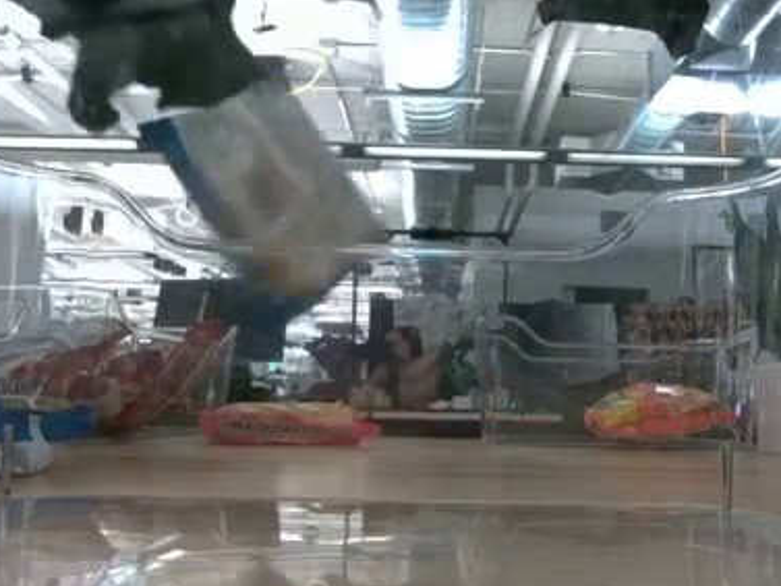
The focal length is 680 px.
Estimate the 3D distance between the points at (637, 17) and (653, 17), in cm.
0.9
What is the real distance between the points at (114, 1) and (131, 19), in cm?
4.7
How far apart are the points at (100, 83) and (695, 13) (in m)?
0.333
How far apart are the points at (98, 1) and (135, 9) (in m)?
0.023
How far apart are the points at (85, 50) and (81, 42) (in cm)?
0.5
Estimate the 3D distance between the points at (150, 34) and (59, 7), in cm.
8.0
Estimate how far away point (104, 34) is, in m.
0.338
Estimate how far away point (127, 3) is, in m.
0.383
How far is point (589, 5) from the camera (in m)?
0.383
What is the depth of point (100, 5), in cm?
38.8
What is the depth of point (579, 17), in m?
0.386
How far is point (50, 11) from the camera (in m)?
0.393
